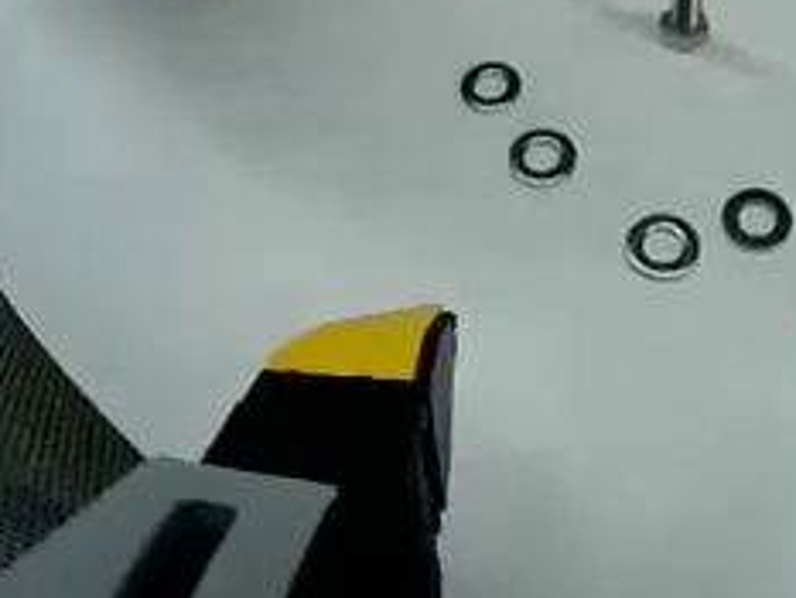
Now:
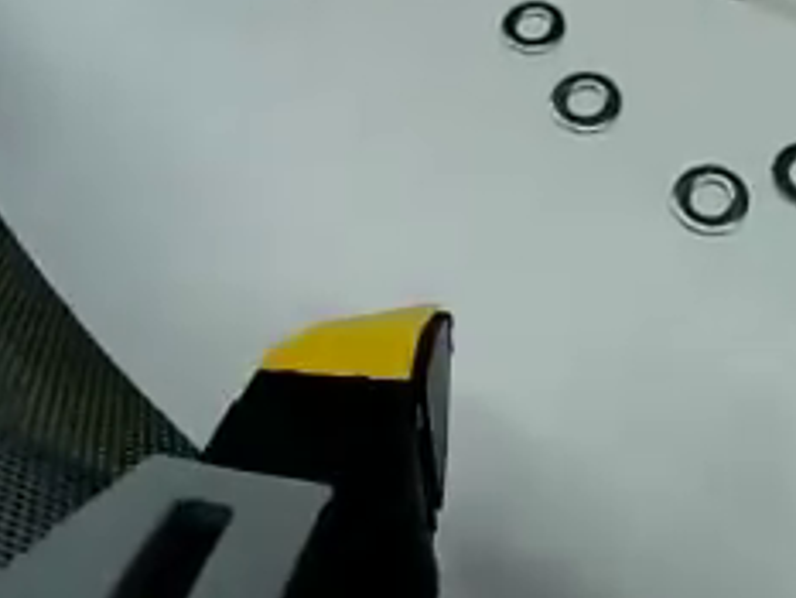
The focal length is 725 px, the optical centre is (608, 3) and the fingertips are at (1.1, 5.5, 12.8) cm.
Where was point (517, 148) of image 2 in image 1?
[477, 203]
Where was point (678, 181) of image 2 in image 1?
[631, 230]
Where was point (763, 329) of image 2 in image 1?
[723, 367]
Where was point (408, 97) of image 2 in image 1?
[373, 156]
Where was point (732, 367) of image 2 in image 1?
[696, 406]
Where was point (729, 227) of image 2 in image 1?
[680, 272]
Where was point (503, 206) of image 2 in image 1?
[466, 258]
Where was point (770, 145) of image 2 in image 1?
[719, 193]
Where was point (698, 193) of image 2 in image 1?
[650, 241]
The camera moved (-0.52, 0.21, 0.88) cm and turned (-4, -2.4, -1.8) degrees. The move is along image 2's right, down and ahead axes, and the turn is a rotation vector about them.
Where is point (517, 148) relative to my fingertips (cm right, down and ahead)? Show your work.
Match in image 1: (477, 203)
Lens distortion: too large to triangulate
Depth ≈ 19.1 cm
Right of the camera = (x − centre x) × depth ÷ focal length = (517 − 608) × 19.1 ÷ 725 = -2.4 cm
Down from the camera = (y − centre y) × depth ÷ focal length = (148 − 3) × 19.1 ÷ 725 = 3.8 cm
From the fingertips = (right, down, depth) − fingertips = (-2.4, 3.8, 19.1) − (1.1, 5.5, 12.8) = (-3.5, -1.7, 6.3) cm
Is that point where the fingertips would close? no
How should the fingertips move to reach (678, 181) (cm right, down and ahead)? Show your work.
Match in image 1: (631, 230)
Lens distortion: small
Corrected for the turn = (631, 230) rotated by (4, 2.4, 1.8) degrees = (654, 177)
Parallax in x = 654 − 678 = -24 px
Pixels from centre = 654 − 608 = 46 px
Depth = (focal length × move right − pixels from centre × move ahead) ÷ parallax = (725 × (-0.52) − 46 × 0.88) ÷ (-24) = (-377 − 40.48) ÷ (-24) = -417.48 ÷ (-24) = 17.4 cm
Right of the camera = (x − centre x) × depth ÷ focal length = (678 − 608) × 17.4 ÷ 725 = 1.7 cm
Down from the camera = (y − centre y) × depth ÷ focal length = (181 − 3) × 17.4 ÷ 725 = 4.3 cm
From the fingertips = (right, down, depth) − fingertips = (1.7, 4.3, 17.4) − (1.1, 5.5, 12.8) = (0.6, -1.2, 4.6) cm
Is that point where the fingertips would close? no
